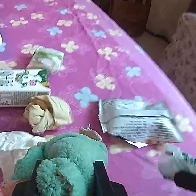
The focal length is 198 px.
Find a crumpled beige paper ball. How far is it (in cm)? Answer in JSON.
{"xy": [48, 113], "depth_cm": 23.5}
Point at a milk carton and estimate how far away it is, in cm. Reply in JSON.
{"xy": [5, 88], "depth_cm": 24.4}
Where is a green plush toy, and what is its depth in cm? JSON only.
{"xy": [62, 167], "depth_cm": 10.0}
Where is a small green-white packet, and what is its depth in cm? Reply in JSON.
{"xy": [48, 59], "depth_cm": 30.0}
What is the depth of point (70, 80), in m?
0.331
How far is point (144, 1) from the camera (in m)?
1.297
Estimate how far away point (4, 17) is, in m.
0.449
